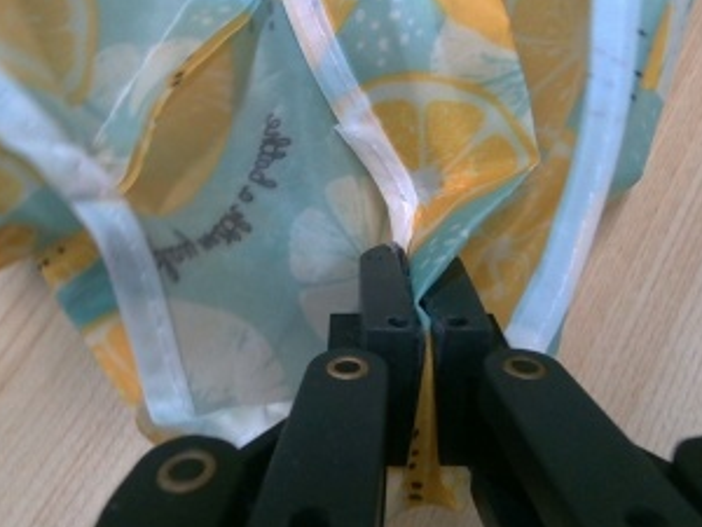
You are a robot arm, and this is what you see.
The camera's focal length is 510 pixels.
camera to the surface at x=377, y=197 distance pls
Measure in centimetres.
11 centimetres or so.
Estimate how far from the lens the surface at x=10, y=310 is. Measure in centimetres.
The camera is 13 centimetres from the surface at x=10, y=310.
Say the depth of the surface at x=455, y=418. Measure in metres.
0.08 metres from the camera.
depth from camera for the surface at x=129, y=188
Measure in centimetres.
Somewhere near 10 centimetres.
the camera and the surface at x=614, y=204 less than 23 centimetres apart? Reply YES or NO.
YES
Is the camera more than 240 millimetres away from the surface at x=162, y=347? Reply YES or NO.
NO
